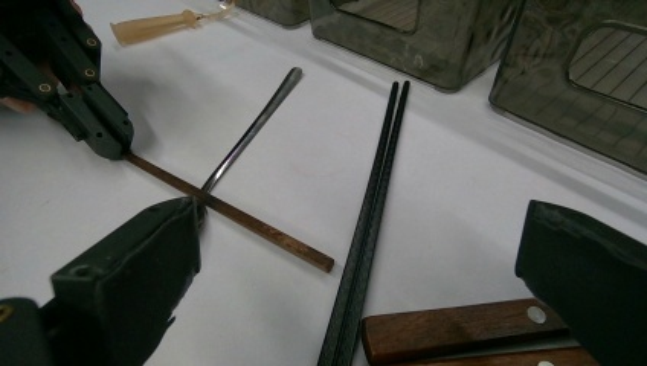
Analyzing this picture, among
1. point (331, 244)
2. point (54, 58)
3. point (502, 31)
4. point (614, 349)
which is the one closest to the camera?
point (614, 349)

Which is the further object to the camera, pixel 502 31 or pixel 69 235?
pixel 502 31

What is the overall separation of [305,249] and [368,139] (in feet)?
0.27

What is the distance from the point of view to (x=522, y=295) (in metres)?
0.13

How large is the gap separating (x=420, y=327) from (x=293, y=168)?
108 mm

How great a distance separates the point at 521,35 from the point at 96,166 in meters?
0.26

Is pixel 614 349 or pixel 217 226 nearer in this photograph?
pixel 614 349

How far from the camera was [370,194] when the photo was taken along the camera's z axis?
171 millimetres

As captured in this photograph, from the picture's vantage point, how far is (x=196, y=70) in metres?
0.28

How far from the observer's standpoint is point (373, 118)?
21.4 cm

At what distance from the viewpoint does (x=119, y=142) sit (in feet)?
0.67

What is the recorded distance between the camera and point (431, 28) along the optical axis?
20.5 cm

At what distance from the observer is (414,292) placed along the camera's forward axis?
0.445 ft

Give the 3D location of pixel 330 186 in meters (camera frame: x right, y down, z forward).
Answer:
(0.004, 0.002, 0.179)

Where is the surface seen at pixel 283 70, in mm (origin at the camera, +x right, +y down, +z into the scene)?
(-32, -90, 266)

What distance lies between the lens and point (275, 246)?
15.8 cm

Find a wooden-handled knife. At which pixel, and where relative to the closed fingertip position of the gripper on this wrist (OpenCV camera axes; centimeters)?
[458, 324], offset (3.9, 4.4, 0.5)

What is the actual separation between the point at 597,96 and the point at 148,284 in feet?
0.66
